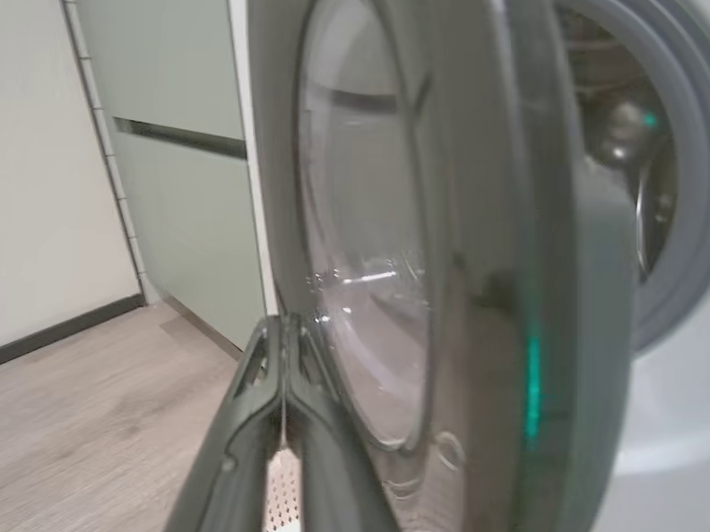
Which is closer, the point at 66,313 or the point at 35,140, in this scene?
the point at 35,140

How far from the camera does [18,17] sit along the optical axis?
31.55 inches

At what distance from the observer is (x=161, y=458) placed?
0.724 metres

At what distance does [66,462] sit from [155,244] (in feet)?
1.680

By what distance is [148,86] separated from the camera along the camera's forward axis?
29.70 inches

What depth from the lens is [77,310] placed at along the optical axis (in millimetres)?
1075

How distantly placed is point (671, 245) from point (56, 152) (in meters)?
1.102

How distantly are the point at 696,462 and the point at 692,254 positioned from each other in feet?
0.486

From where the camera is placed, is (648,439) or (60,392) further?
(60,392)

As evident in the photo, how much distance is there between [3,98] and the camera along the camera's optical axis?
2.690 feet

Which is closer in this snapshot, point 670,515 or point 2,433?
point 670,515

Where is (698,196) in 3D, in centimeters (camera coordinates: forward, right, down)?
(29.5, 20.5, -4.1)

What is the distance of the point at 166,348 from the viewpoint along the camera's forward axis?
1016mm

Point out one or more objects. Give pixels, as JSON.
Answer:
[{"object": "drum", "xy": [614, 133]}, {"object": "door", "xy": [488, 205]}]

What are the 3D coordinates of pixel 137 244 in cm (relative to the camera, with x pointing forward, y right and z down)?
(111.6, -58.3, -5.9)

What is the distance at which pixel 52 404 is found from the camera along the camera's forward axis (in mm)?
828

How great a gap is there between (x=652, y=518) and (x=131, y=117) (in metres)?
0.986

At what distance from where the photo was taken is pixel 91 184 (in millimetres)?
1000
